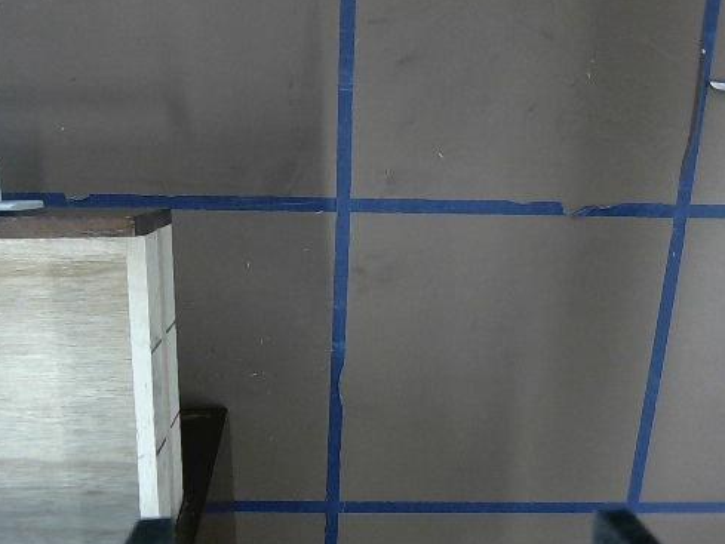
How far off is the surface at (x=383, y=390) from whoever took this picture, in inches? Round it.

About 20 inches.

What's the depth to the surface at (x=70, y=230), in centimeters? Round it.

Looks like 29 centimeters.

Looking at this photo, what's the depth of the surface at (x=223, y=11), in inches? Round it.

Close to 17 inches.

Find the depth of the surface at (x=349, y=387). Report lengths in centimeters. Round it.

Maybe 51 centimeters.

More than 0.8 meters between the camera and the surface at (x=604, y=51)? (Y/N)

N

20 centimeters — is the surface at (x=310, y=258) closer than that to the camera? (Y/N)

N

